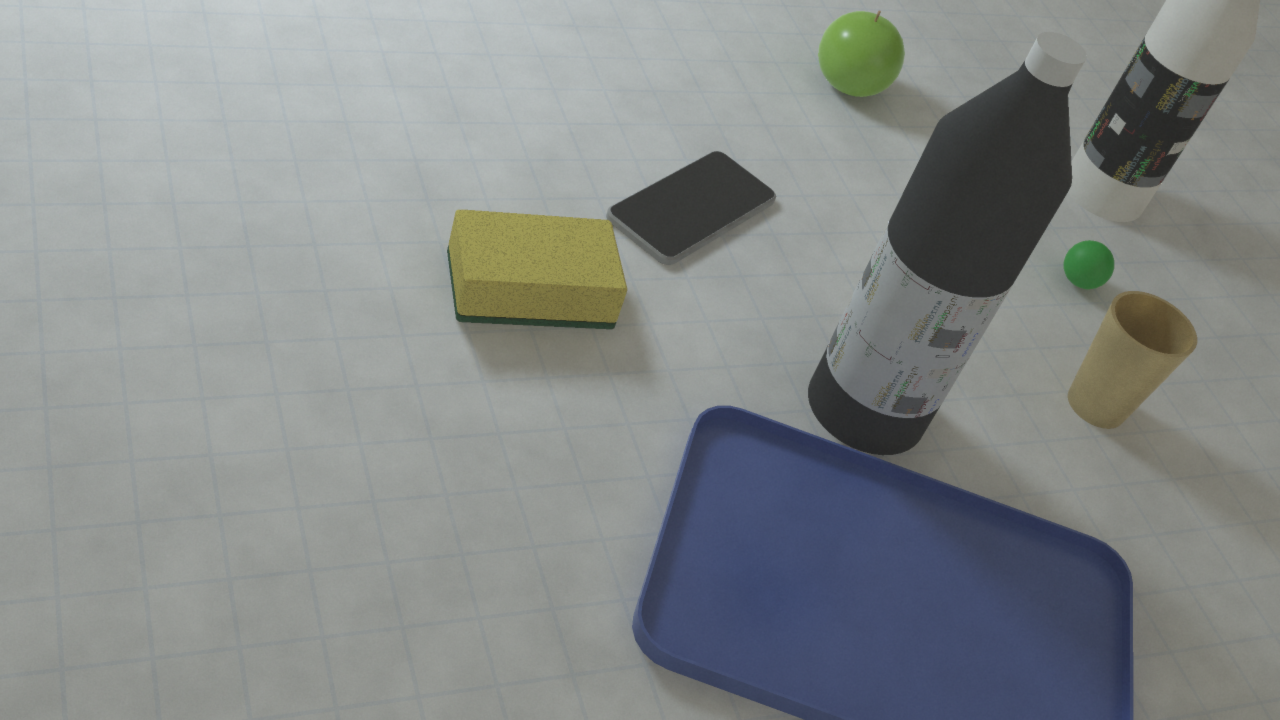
The distance between the lens and the ball near column 1089, row 264 is 1182 millimetres.
From where the picture was taken, the surface at column 506, row 163 is about 1134 millimetres away.
Relative to the camera, the surface at column 701, row 563 sits at a depth of 912 millimetres.
In camera coordinates, the cup near column 1127, row 362 has a depth of 1044 millimetres.
Comparing the surface at column 566, row 163 with the sponge near column 535, row 270, the object at greater depth is the surface at column 566, row 163.
As far as I can tell, the bottle near column 950, row 254 is 892 millimetres from the camera.
How much farther the surface at column 1100, row 23 is than the surface at column 603, row 316 from the camera: 509 millimetres.
